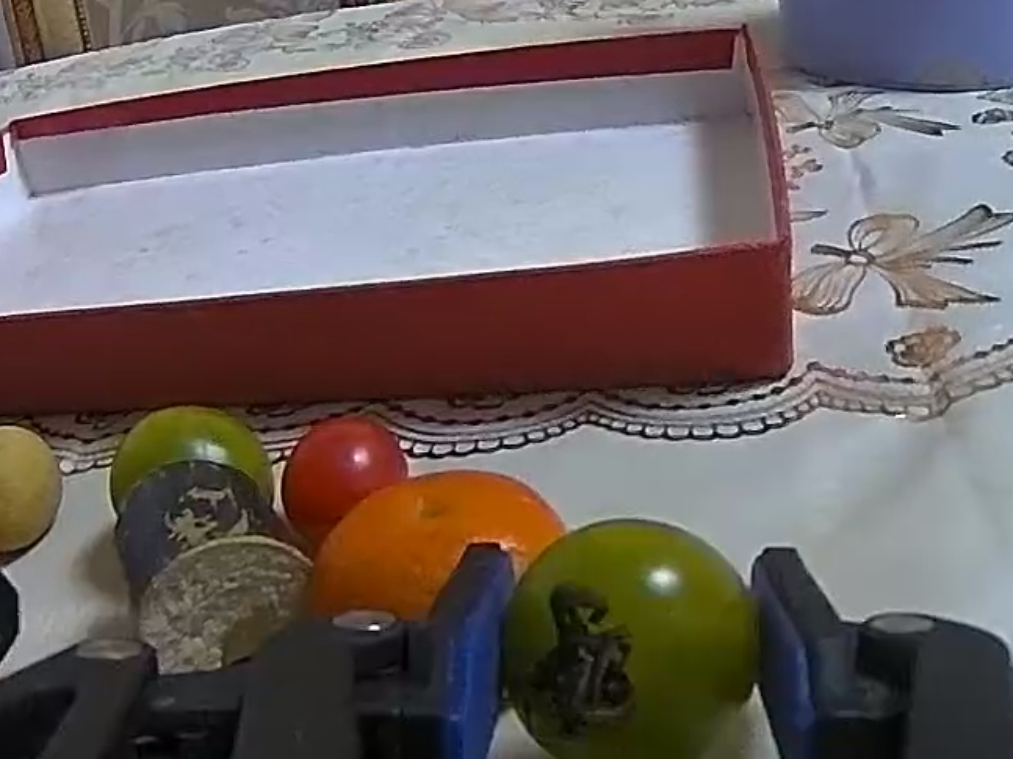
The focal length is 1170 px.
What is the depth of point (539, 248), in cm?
34.8
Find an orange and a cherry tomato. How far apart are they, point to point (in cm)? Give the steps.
Orange: at (395, 548), depth ≈ 17.6 cm
Cherry tomato: at (351, 456), depth ≈ 22.6 cm
Offset in the image plane ≈ 2.0 cm
Depth offset = 22.6 − 17.6 = 5.0 cm
Straight-line distance = √(offset in the image plane² + depth offset²) = √(2.0² + 5.0²) = 5.4 cm
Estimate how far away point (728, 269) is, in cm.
25.6
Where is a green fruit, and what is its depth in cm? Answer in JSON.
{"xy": [630, 633], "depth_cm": 12.0}
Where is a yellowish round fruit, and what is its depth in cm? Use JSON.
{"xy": [3, 470], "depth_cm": 23.3}
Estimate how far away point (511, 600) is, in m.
0.13
